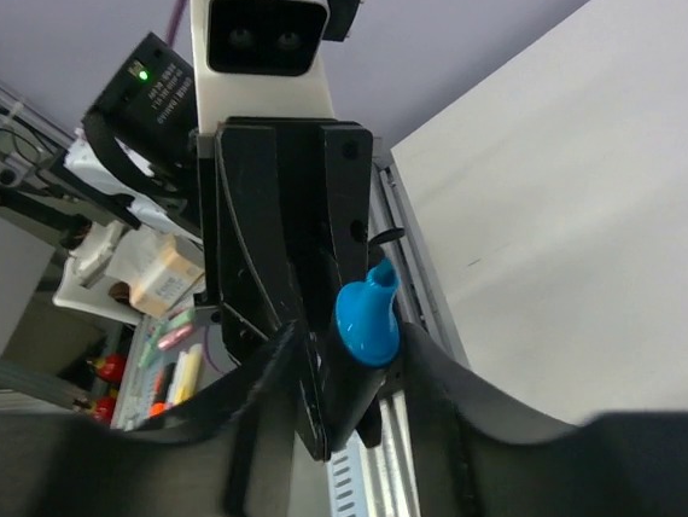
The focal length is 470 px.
What's the z-distance of the surface at x=647, y=248 from the camera (centimetres)? 37.1 centimetres
What's the camera's distance to the surface at x=517, y=340 (centimetres)? 40.4 centimetres
How much distance separates the camera from the surface at x=390, y=279 (centimetres)? 11.5 centimetres
How much distance separates the camera from the surface at x=538, y=197 (centimetres)? 47.2 centimetres
In this photo, does the surface at x=146, y=393 lie less than 42 centimetres from the point the shot was taken from? Reply YES or NO. NO
